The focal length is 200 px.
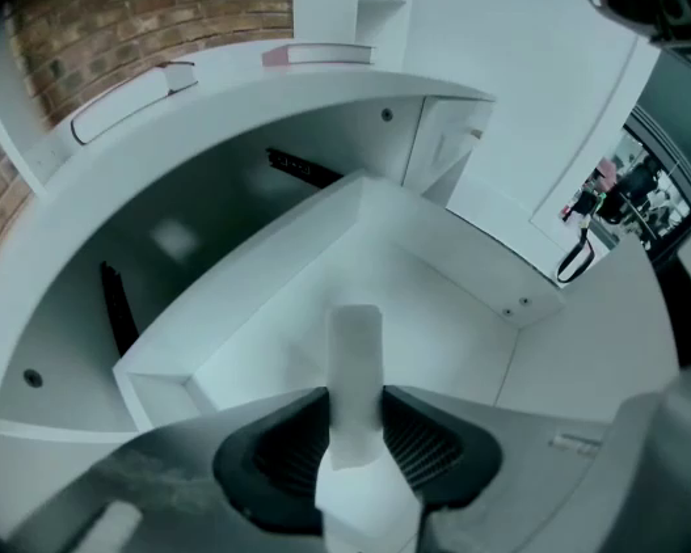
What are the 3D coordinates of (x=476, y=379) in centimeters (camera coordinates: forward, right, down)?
(18.5, 15.1, 11.7)

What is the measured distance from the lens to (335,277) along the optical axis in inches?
9.56

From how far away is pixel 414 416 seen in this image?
69 millimetres

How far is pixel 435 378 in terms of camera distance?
18.8 centimetres

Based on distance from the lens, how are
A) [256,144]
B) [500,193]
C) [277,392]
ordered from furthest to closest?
1. [500,193]
2. [256,144]
3. [277,392]

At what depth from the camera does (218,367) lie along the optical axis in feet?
0.597

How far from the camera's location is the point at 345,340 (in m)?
0.110

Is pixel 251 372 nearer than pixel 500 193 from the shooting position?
Yes

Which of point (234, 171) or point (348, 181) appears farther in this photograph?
point (234, 171)

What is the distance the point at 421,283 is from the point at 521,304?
130 millimetres

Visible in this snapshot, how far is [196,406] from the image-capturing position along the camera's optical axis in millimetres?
158

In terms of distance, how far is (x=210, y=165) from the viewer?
44.4cm

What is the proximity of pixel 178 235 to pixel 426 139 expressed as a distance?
637 mm

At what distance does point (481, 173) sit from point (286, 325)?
1.035 metres

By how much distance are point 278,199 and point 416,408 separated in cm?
48.6

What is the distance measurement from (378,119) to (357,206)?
0.112 meters

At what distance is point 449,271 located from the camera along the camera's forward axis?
0.242 metres

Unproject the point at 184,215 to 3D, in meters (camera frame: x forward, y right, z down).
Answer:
(0.458, -0.452, -0.177)

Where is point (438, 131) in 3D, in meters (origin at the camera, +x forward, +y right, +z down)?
(0.212, 0.119, -0.190)

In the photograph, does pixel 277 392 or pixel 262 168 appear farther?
pixel 262 168

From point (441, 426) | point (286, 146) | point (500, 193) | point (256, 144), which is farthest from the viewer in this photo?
point (500, 193)

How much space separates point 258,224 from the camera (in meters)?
0.600

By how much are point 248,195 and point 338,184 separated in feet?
1.443
